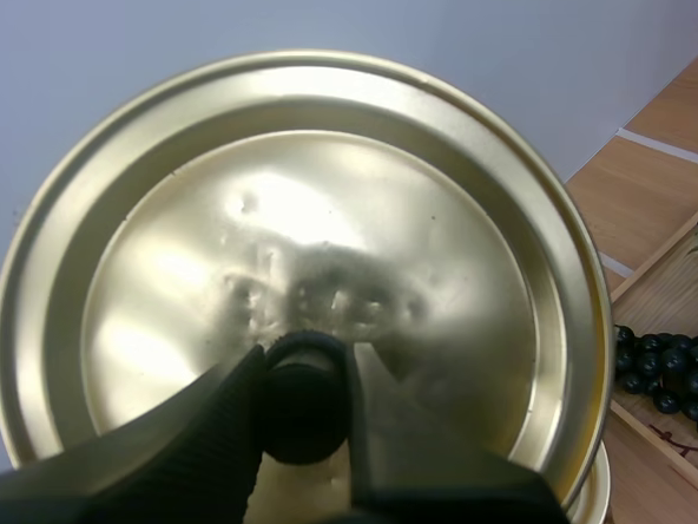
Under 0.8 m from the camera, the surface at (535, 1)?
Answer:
Yes
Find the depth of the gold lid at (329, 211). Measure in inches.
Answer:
I'd say 6.1 in.
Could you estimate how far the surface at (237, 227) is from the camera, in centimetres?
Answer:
Maybe 15.5 cm.
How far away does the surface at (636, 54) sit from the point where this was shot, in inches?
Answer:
20.8 in.
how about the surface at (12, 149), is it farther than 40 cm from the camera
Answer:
No
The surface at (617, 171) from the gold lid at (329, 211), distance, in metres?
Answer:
Close to 0.538 m.
